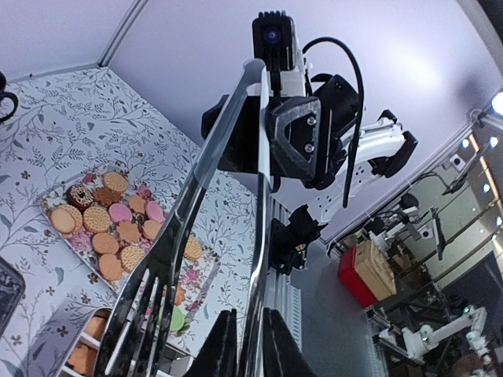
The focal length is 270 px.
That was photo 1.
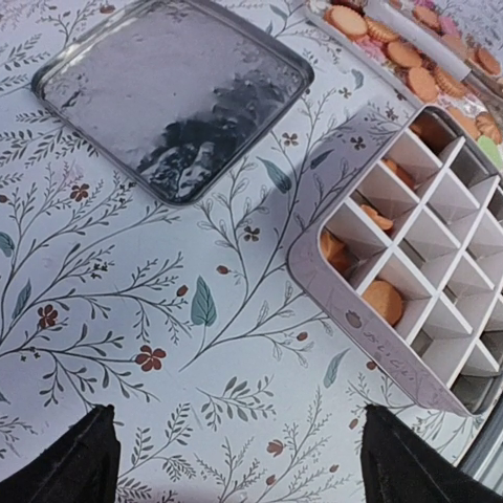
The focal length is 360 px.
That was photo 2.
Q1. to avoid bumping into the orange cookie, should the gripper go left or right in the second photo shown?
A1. left

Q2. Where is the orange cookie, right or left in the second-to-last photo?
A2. left

